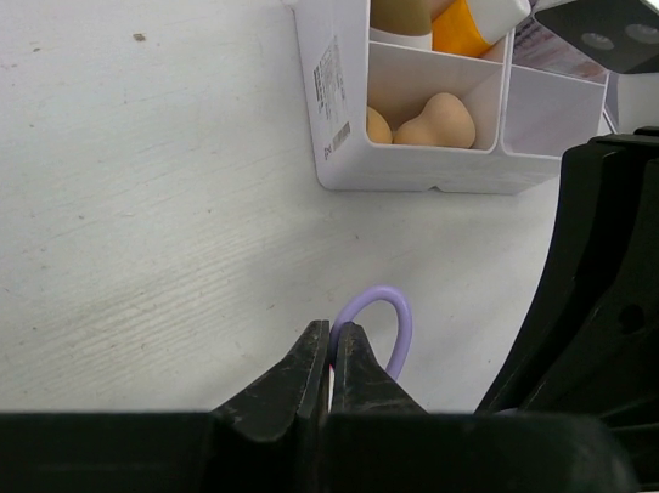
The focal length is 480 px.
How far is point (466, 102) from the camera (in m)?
0.31
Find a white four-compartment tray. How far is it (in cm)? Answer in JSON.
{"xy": [328, 101], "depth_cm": 29.0}
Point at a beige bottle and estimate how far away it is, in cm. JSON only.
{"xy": [400, 4], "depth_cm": 25.6}
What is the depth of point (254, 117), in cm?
30.9
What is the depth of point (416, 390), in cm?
32.2
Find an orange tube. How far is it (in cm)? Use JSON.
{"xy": [461, 30], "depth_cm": 28.3}
